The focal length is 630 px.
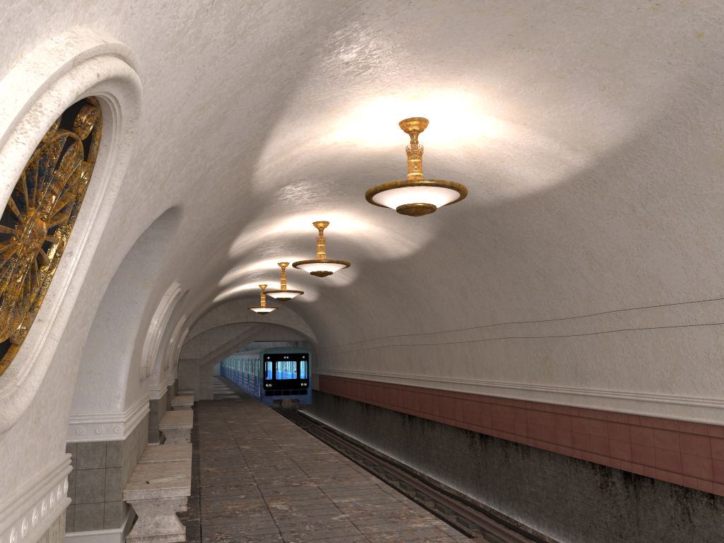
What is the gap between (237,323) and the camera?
987 inches

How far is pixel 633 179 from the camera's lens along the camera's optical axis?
595 centimetres

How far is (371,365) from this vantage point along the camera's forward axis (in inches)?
712

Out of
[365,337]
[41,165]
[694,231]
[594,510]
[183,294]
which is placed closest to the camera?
[41,165]

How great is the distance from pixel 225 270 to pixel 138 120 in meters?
11.3

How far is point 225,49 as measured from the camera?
289 cm

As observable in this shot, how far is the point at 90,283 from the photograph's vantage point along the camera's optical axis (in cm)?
302

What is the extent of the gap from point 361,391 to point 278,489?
439 inches

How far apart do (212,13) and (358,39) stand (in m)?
1.84

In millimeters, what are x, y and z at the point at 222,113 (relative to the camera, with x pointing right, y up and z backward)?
(-825, 933, -3702)

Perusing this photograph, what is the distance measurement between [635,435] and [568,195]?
2.91 metres

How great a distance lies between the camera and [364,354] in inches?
737

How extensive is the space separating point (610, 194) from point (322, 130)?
2970 millimetres

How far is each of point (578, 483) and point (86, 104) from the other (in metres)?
8.32

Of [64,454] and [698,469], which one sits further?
[698,469]

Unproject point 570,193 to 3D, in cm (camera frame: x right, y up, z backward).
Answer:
(225, 84, -678)

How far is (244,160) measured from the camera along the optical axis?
17.5 ft

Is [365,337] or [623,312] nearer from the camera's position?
[623,312]

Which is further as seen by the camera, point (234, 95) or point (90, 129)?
point (234, 95)

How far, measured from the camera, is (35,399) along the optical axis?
2488 millimetres

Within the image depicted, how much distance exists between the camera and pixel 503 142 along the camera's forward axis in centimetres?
648

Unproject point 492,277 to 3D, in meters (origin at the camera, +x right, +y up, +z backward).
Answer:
(2.01, -0.09, -9.65)

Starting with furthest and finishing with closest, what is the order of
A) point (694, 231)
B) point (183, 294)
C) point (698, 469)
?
point (183, 294) → point (698, 469) → point (694, 231)
